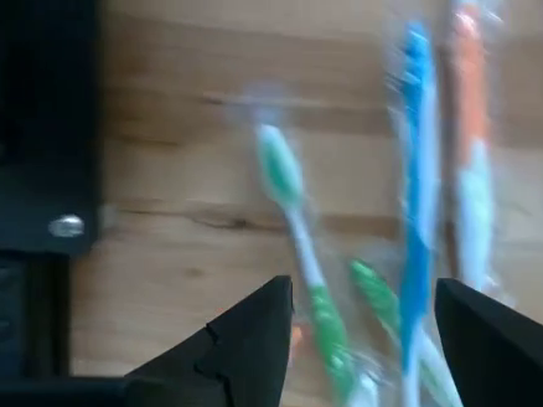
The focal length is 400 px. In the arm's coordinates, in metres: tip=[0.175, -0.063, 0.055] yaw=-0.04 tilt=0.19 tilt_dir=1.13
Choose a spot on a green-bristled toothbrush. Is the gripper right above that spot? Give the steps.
Green-bristled toothbrush: at (373, 286)
Spot straight below the gripper: (339, 250)
Error right in the picture ~ 0.014 m
Error up in the picture ~ -0.014 m
Picture right, in the arm's axes = (cos(yaw), sin(yaw)) = (cos(-0.04), sin(-0.04)) = (0.999, -0.040)
Picture up, in the arm's axes = (-sin(yaw), cos(yaw)) = (0.040, 0.999)
Move = error right * picture right + error up * picture up = 0.014 * (0.999, -0.040) + (-0.014) * (0.040, 0.999) = (0.013, -0.015) m
Goal = tip + move = (0.175, -0.063) + (0.013, -0.015) = (0.188, -0.078) m
Length of the move = sqrt(0.013**2 + (-0.015)**2) = 0.01985 m
Lined up (within 0.02 m)? 0.01985 < 0.02, so yes
